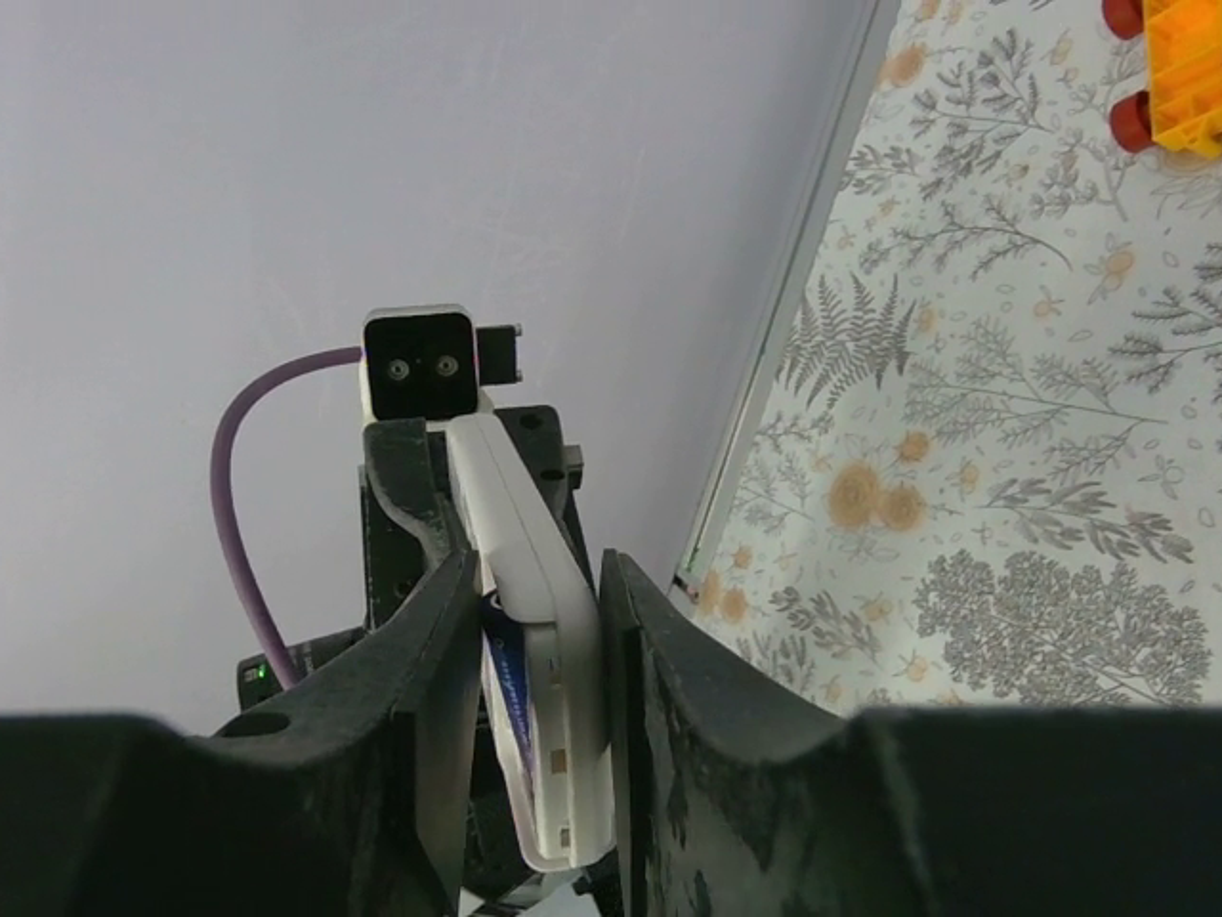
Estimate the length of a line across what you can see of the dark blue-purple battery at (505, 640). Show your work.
Actual size ≈ 2.4 cm
Edge pixels: (492, 592), (530, 730)
Size in pixels = √((530 − 492)² + (730 − 592)²) = 143 px
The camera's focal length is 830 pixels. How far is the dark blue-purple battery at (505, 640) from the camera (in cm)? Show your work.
Depth = focal length × actual size / size in pixels = 830 × 2.4 / 143 = 13.9 cm
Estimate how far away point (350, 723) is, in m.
0.074
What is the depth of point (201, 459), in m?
0.607
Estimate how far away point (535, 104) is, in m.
0.610
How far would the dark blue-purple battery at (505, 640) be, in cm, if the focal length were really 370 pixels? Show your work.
Depth = focal length × actual size / size in pixels = 370 × 2.4 / 143 = 6.2 cm
